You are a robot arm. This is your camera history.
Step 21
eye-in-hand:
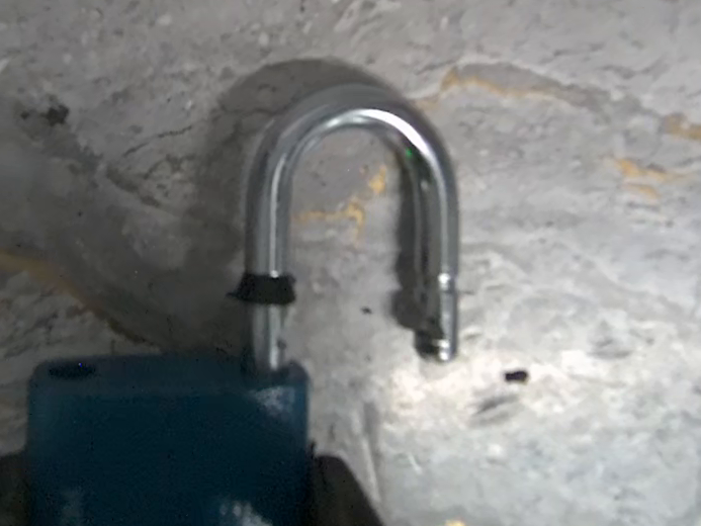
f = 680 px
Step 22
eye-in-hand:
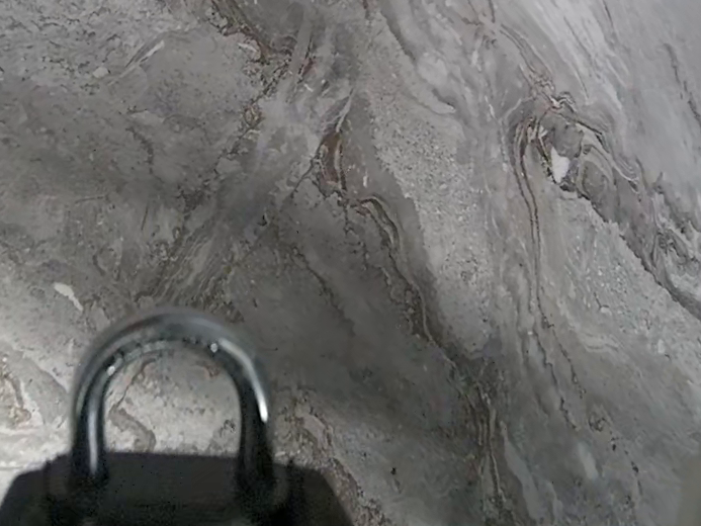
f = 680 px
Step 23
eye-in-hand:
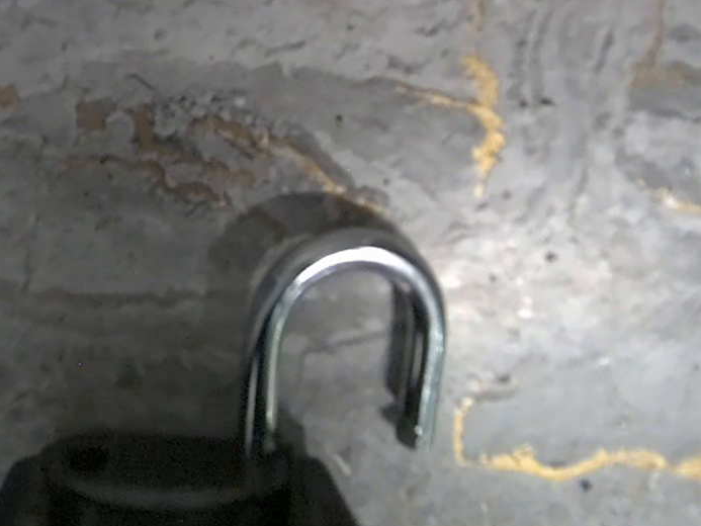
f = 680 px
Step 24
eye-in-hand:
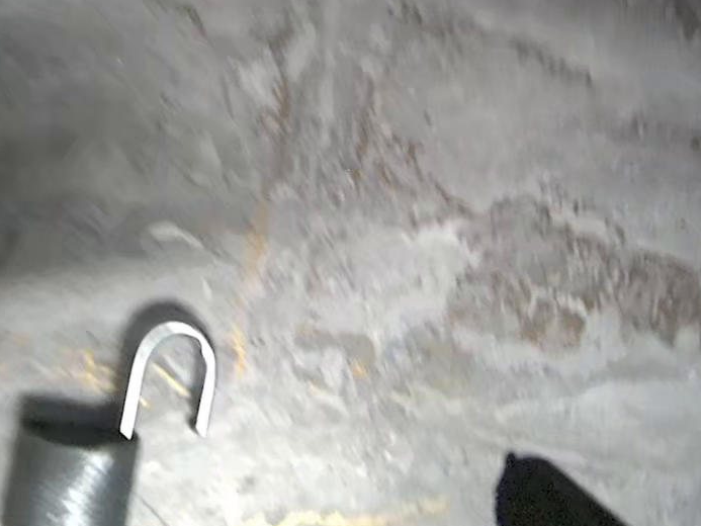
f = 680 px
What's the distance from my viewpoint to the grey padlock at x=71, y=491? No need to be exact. About 182 mm.
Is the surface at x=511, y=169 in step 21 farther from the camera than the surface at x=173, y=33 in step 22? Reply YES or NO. NO.
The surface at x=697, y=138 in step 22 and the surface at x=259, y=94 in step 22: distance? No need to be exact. About 434 mm.
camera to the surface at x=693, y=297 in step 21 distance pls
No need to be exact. About 120 mm.
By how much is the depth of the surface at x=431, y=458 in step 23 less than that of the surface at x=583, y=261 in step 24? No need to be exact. 146 mm.
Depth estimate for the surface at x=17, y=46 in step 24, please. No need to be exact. About 163 mm.
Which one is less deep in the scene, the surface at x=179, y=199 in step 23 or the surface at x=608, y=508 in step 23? The surface at x=179, y=199 in step 23.
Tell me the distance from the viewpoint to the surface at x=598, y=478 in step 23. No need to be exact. About 112 mm.
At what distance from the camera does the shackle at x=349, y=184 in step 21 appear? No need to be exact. About 105 mm.
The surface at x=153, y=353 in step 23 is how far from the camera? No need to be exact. About 94 mm.
